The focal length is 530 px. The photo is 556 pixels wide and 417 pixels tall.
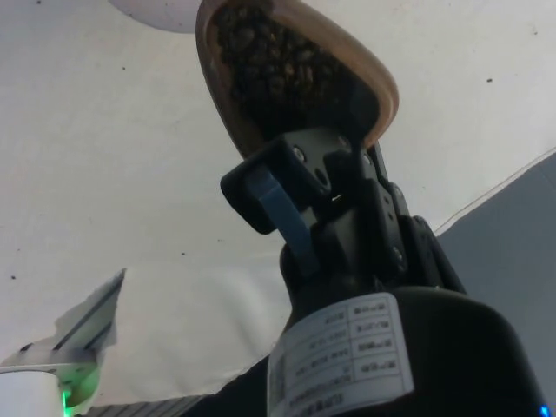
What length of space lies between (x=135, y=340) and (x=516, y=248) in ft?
2.362

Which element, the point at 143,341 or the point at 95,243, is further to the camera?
the point at 143,341

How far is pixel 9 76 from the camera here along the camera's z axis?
1.092ft

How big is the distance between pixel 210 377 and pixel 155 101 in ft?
2.188

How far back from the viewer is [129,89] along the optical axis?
372 mm

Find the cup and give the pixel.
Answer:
[295,70]

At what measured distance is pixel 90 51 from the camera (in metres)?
0.337

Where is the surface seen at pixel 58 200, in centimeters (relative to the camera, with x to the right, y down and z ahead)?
(-18.3, -1.5, 44.1)

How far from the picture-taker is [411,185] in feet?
2.002

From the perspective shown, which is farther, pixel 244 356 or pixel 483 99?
pixel 244 356

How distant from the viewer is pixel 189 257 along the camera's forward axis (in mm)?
582

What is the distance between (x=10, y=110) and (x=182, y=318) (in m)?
0.408

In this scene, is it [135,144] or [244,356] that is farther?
[244,356]

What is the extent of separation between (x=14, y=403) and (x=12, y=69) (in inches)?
17.05

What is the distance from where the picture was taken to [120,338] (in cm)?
69.3

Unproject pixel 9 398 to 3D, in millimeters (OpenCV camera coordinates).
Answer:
(-308, 205, 606)

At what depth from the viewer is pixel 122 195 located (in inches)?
18.13

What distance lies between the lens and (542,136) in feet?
2.021
